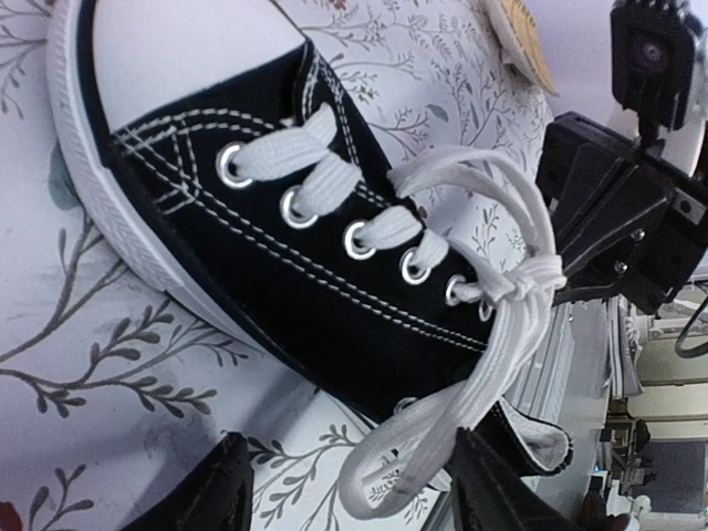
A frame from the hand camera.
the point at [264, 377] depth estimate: 5 inches
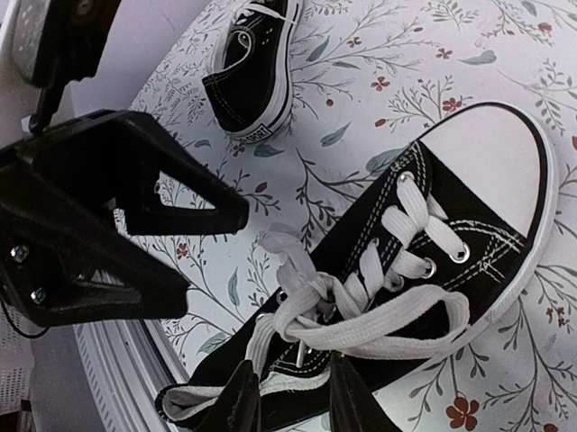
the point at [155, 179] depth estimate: 6 inches
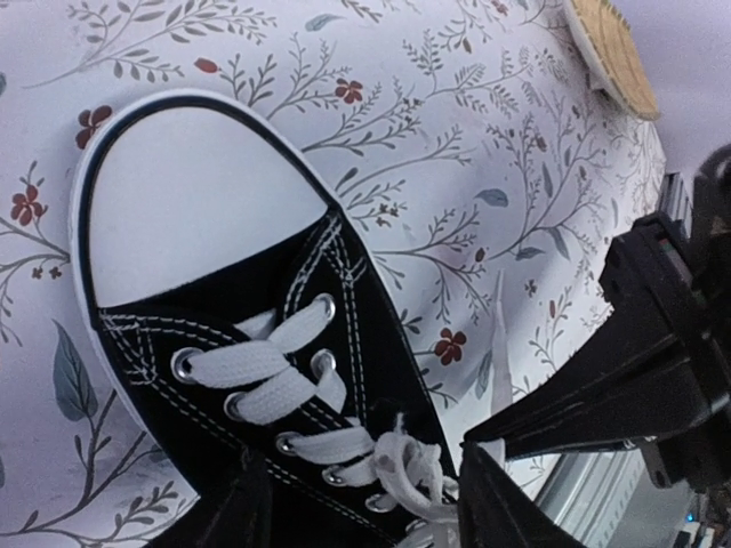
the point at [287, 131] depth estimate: 6 inches
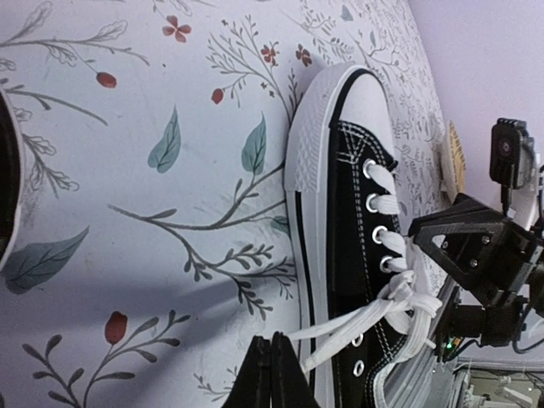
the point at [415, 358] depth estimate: 12 inches
